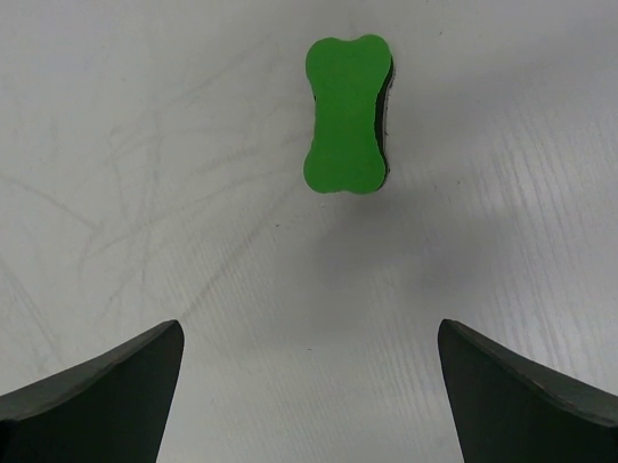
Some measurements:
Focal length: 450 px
- Actual length of the green eraser located at column 346, row 114, please.
- About 0.069 meters
